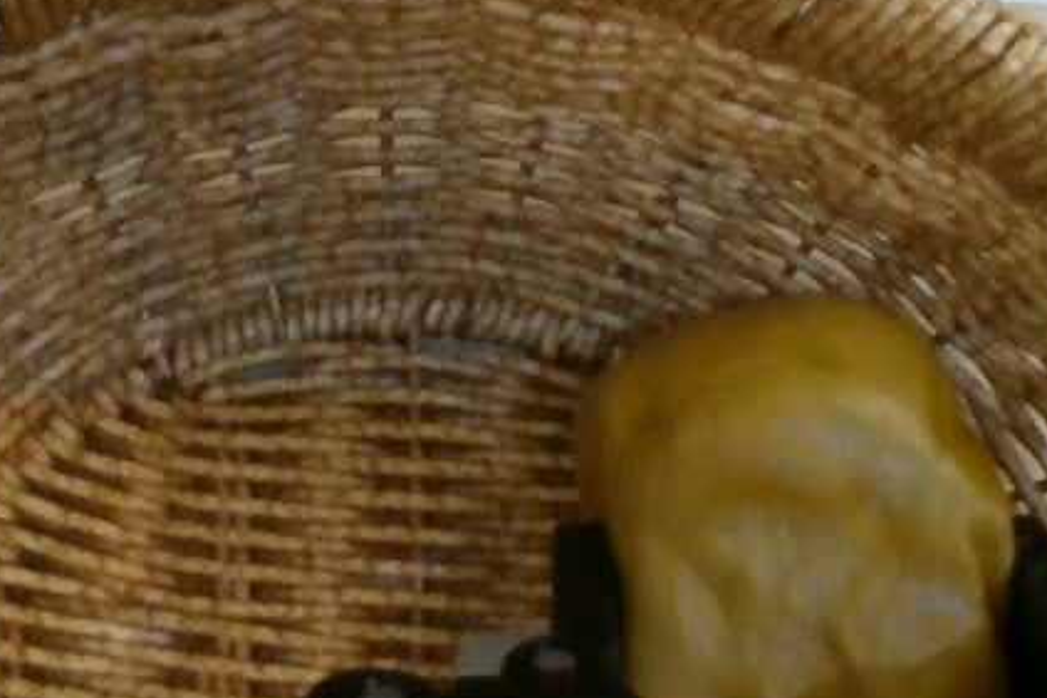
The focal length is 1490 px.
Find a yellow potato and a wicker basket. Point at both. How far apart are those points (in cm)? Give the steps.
Yellow potato: pixel (805, 548), depth ≈ 16.2 cm
Wicker basket: pixel (224, 238), depth ≈ 22.3 cm
Gap in the image plane ≈ 8.4 cm
Depth gap = 22.3 − 16.2 = 6.1 cm
Distance = √(gap in the image plane² + depth gap²) = √(8.4² + 6.1²) = 10.4 cm
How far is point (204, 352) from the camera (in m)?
0.231
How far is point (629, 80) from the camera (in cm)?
20.2
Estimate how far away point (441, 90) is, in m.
0.208
